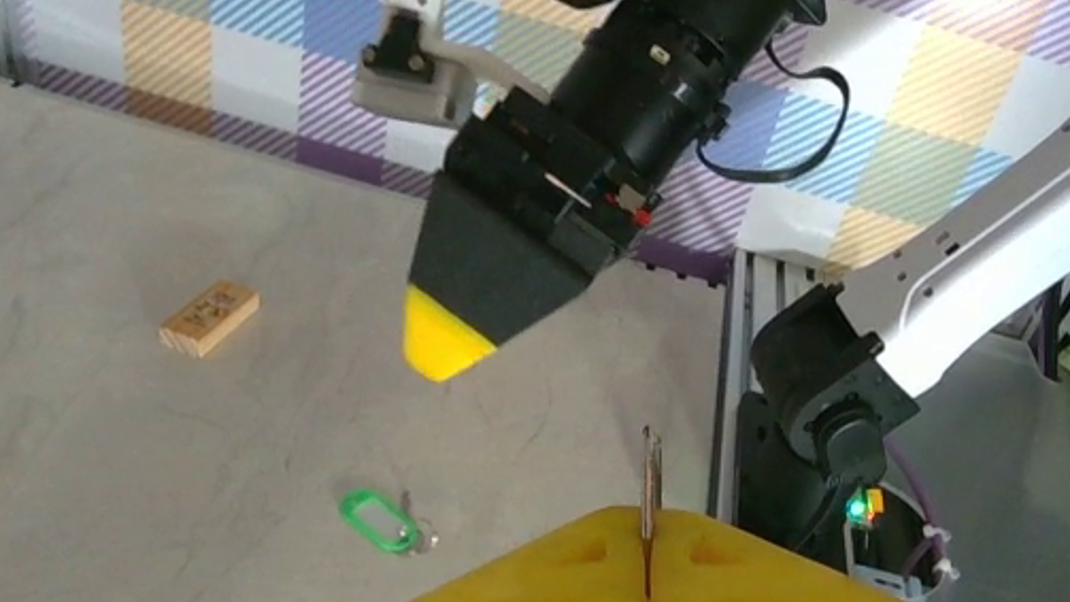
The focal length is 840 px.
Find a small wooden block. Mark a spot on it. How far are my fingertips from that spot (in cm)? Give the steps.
Where the fingertips would meet: at (648, 559), depth ≈ 9.3 cm
Small wooden block: at (224, 305), depth ≈ 55.3 cm
Ahead = object depth − fingertip depth = 55.3 − 9.3 = 46.0 cm
Right of the fingertips ≈ -27.8 cm
Down from the fingertips ≈ 0.6 cm
Straight-line distance = √(ahead² + right² + down²) = √(46.0² + (-27.8)² + 0.6²) = 53.8 cm
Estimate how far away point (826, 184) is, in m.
0.77
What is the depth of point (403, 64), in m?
0.31
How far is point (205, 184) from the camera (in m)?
0.69
